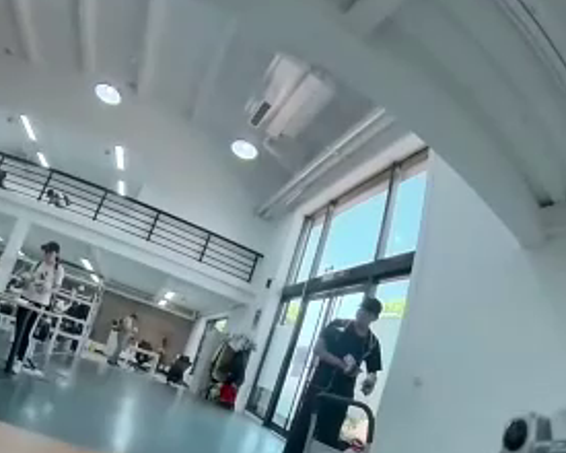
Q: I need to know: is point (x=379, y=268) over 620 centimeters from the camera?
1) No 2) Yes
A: 1
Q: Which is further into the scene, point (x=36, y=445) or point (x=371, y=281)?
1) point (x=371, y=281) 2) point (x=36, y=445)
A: 1
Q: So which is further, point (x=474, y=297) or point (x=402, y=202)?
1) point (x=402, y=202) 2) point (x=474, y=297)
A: 1
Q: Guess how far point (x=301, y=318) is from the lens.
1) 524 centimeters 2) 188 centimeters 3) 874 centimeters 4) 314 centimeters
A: 1
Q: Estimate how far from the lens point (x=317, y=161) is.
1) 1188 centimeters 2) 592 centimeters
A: 2
